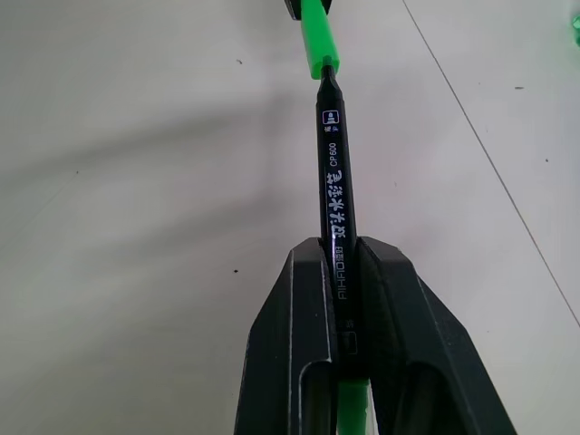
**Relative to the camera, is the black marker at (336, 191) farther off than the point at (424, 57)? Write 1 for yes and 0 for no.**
0

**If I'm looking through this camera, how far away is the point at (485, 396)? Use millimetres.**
Roughly 55 mm

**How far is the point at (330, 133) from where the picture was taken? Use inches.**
Roughly 4.0 in

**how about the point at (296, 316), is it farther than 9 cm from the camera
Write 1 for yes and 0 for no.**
0

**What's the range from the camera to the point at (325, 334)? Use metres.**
Roughly 0.061 m

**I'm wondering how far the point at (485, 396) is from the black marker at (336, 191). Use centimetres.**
Roughly 5.6 cm

